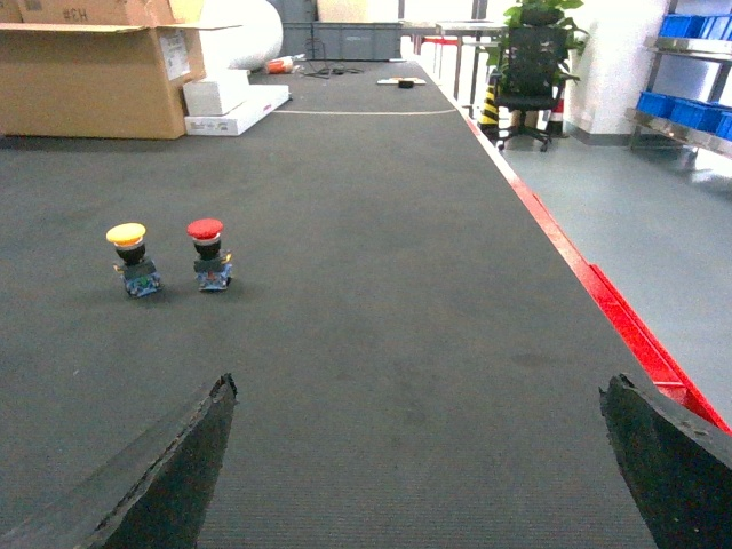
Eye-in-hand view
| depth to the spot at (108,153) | 103.7cm |
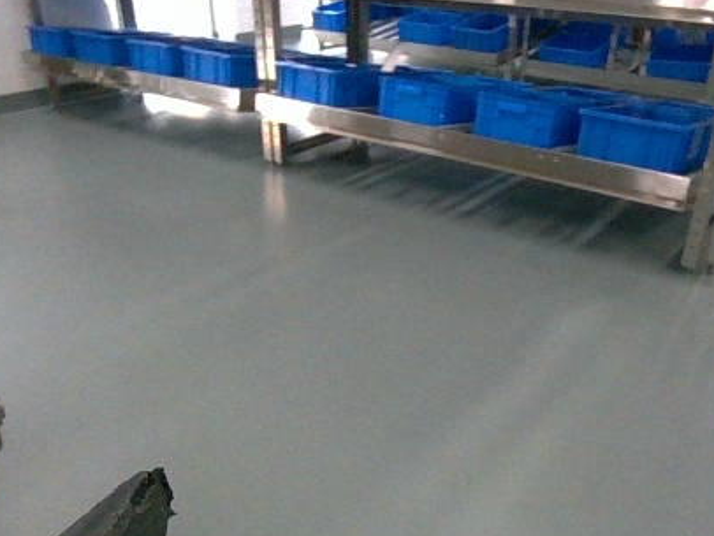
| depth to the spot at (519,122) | 254.8cm |
